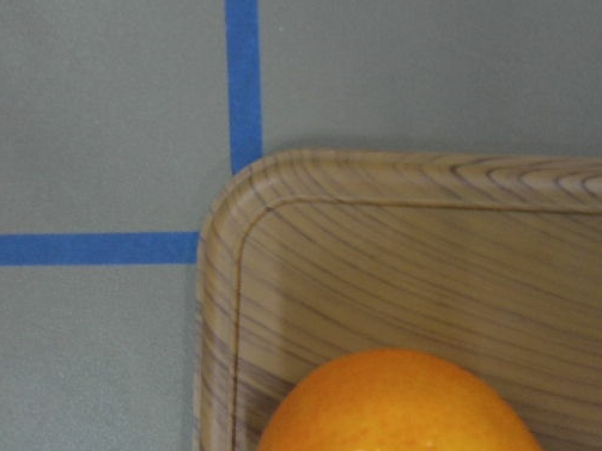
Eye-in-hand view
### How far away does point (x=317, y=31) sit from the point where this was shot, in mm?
162 millimeters.

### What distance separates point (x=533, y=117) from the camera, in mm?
156 millimeters.

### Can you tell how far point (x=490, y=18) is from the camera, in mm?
156 millimeters.

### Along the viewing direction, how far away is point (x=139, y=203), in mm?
173 millimeters.

